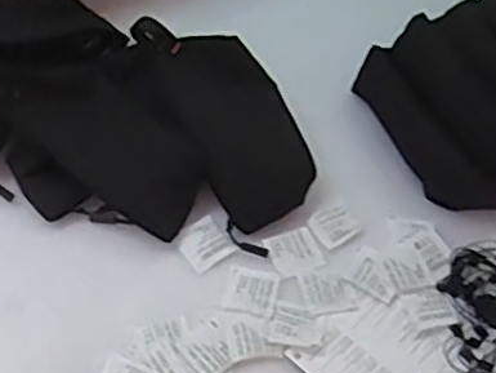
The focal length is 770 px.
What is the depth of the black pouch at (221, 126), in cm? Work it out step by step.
Edges: (144, 16), (282, 217)
True size ~ 20.9 cm
Size in the image = sqrt((282 - 144)**2 + (217 - 16)**2) = 244 px
Depth = focal length * true size / size in the image = 770 * 20.9 / 244 = 66.0 cm
